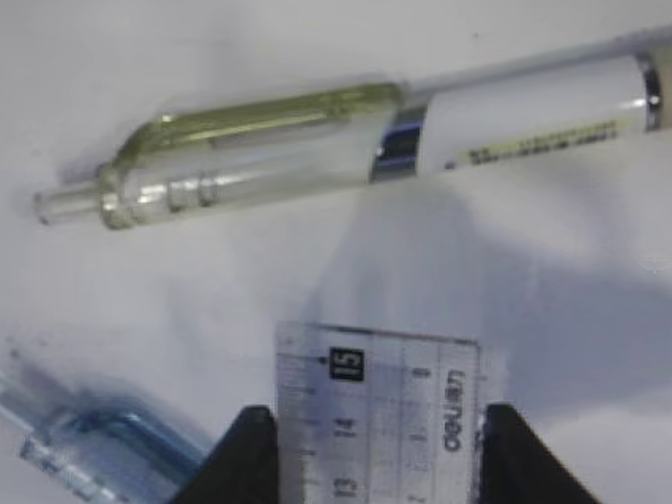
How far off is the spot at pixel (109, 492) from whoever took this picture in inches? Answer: Approximately 5.2 inches.
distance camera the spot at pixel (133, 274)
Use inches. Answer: Approximately 5.2 inches.
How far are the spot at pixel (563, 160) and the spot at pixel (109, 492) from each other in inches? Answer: Approximately 3.6 inches.
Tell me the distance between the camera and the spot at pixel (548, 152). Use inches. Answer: Approximately 4.7 inches.
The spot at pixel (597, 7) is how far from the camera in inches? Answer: Approximately 4.5 inches.
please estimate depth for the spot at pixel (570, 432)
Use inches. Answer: Approximately 5.1 inches.
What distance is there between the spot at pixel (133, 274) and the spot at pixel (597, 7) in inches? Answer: Approximately 3.3 inches.
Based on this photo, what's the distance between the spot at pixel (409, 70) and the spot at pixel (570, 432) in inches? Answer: Approximately 2.6 inches.
